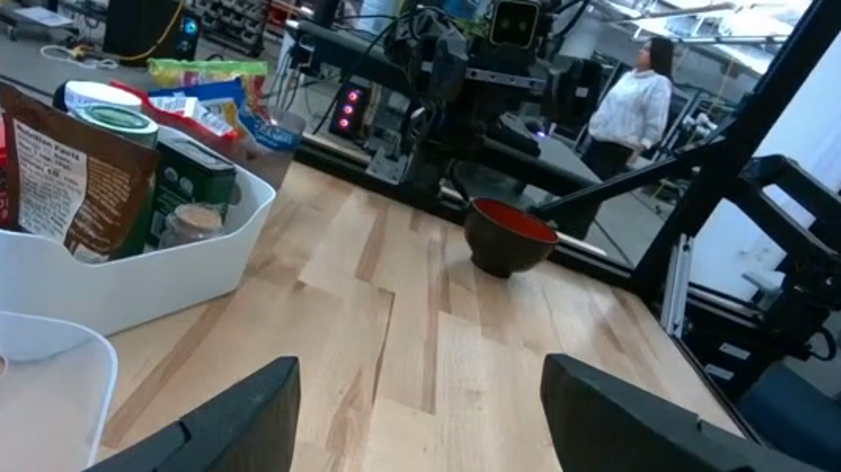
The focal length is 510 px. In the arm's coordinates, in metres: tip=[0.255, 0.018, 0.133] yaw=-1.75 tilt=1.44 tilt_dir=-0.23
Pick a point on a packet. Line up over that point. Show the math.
Packet: pixel (79, 167)
Spot straight below the gripper: below the picture
Offset right in the picture ≈ -0.158 m
Offset up in the picture ≈ 0.176 m
Picture right, in the arm's axes = (cos(yaw), sin(yaw)) = (cos(-1.75), sin(-1.75)) = (-0.178, -0.984)
Picture up, in the arm's axes = (-sin(yaw), cos(yaw)) = (0.984, -0.178)
Move = offset right * picture right + offset up * picture up = -0.158 * (-0.178, -0.984) + 0.176 * (0.984, -0.178) = (0.201, 0.124) m
Goal = tip + move = (0.255, 0.018) + (0.201, 0.124) = (0.456, 0.142) m
Length of the move = sqrt(0.201^2 + 0.124^2) = 0.236 m
Lined up before moving (within 0.02 m)? 0.236 >= 0.02, so no
